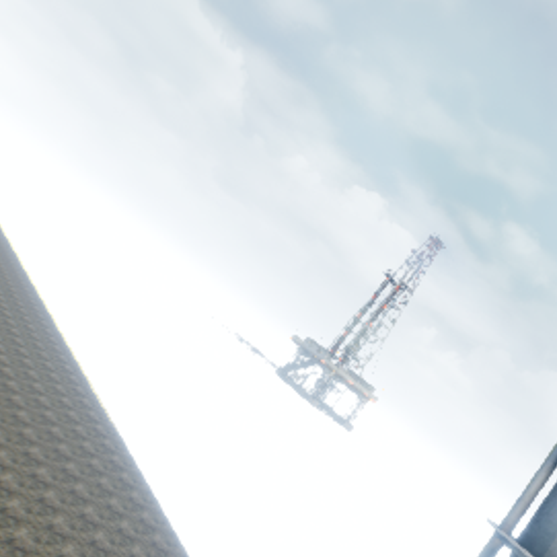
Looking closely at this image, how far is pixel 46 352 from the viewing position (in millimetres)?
25980

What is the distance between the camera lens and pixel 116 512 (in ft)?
54.2

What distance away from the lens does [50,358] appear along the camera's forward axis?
83.9 feet

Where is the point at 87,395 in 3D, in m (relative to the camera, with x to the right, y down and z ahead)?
(-6.29, 4.16, 24.28)

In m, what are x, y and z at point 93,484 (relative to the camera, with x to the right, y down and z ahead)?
(-4.35, 5.17, 17.27)

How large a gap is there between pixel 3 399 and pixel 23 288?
16.4 meters

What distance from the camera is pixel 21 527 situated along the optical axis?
13137 mm

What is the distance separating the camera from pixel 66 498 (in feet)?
50.9

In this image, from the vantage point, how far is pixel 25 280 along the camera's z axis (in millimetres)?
36510

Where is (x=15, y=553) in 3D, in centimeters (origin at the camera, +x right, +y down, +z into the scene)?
(-434, 479, 1217)

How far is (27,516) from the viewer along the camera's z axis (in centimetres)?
1365

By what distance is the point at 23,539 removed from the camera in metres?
12.8

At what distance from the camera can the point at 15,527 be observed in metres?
13.0
